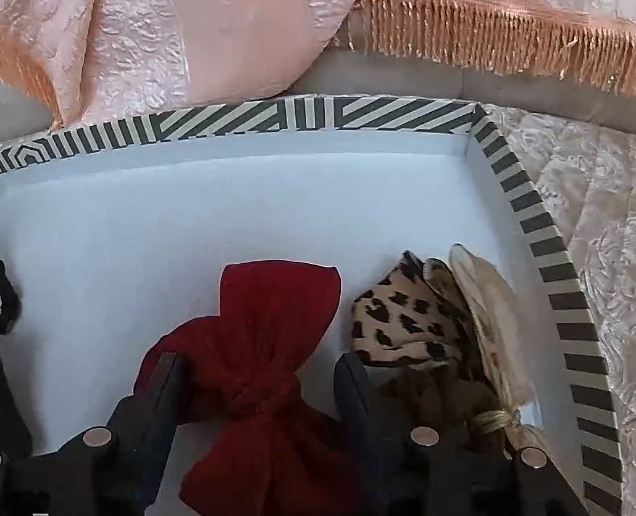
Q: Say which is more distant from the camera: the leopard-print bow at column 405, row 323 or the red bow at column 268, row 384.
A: leopard-print bow
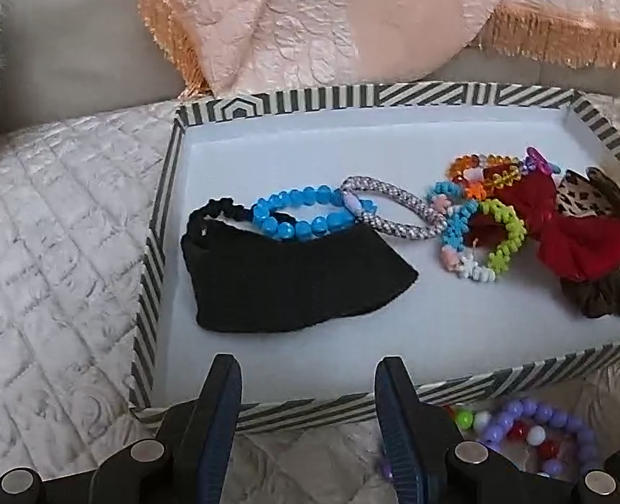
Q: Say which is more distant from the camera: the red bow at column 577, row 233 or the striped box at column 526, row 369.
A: red bow
